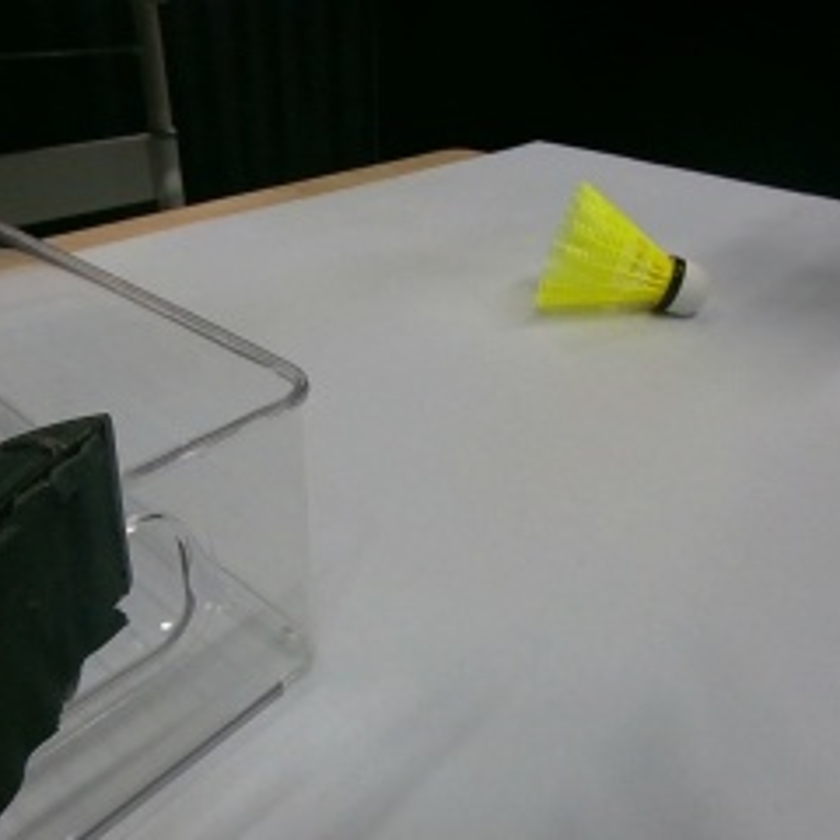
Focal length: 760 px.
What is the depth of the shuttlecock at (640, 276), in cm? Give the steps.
Actual size: about 7.9 cm
Opposite edges: (554, 242), (701, 301)
Size in the image = sqrt((701 - 554)^2 + (301 - 242)^2) = 158 px
Distance = focal length * actual size / size in the image = 760 * 7.9 / 158 = 38.0 cm
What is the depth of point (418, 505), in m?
0.245
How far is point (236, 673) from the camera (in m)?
0.167
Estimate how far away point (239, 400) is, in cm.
16.6
